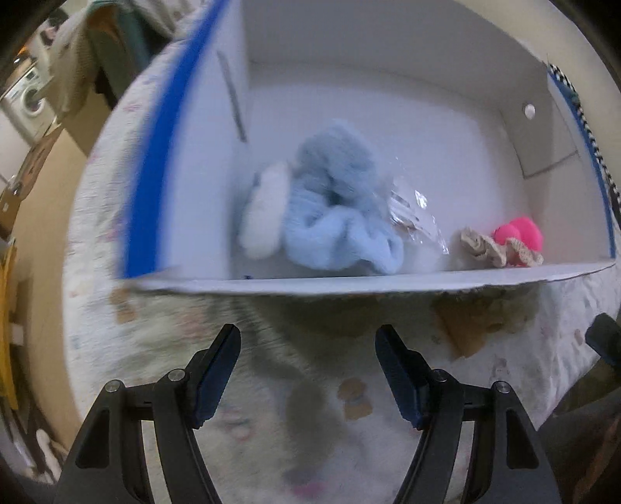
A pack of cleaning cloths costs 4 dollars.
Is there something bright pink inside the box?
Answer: Yes, there is.
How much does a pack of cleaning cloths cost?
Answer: 4 dollars
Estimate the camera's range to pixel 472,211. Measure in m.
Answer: Close to 0.176 m.
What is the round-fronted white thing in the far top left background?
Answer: It looks like a front-loading washing machine.
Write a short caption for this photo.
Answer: A robot gripper hovers near an open white box holding a few small soft items on a patterned tabletop.
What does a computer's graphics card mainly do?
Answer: It processes and produces the images shown on the screen.
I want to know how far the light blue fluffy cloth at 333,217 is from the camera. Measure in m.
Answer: 0.130 m, roughly.
